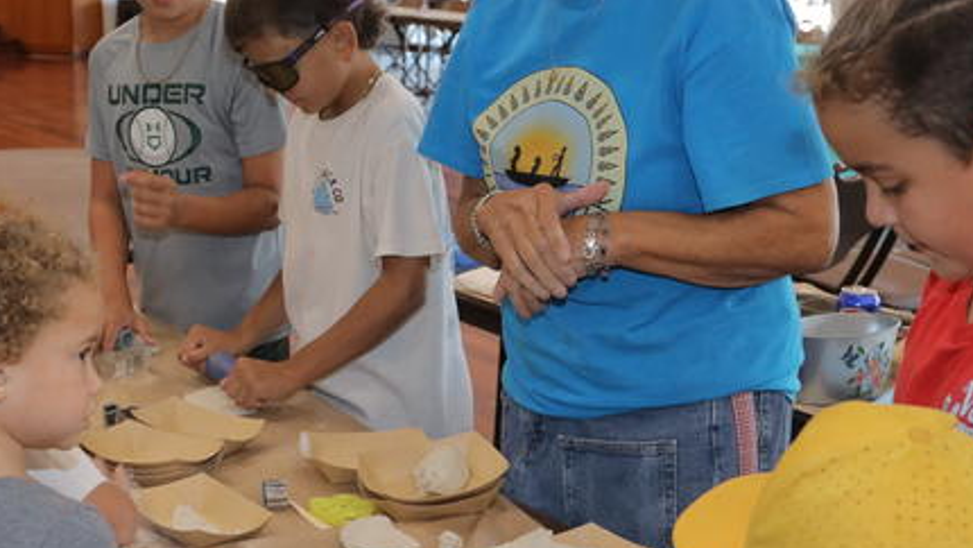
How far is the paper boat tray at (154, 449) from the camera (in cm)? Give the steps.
Endpoints: (91, 430), (217, 458)
Real size ≈ 18.5 cm
Size in pixels = √((217 − 91)² + (458 − 430)²) = 129 px
Focal length ≈ 1430 px
Distance = focal length × real size ÷ size in pixels = 1430 × 18.5 ÷ 129 = 205.1 cm
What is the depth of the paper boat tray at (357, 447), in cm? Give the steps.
Endpoints: (300, 443), (427, 442)
Real size ≈ 18.0 cm
Size in pixels = √((427 − 300)² + (443 − 442)²) = 127 px
Distance = focal length × real size ÷ size in pixels = 1430 × 18.0 ÷ 127 = 202.7 cm
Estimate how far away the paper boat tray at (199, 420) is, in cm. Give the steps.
Endpoints: (137, 407), (256, 440)
Real size ≈ 18.5 cm
Size in pixels = √((256 − 137)² + (440 − 407)²) = 123 px
Distance = focal length × real size ÷ size in pixels = 1430 × 18.5 ÷ 123 = 215.1 cm
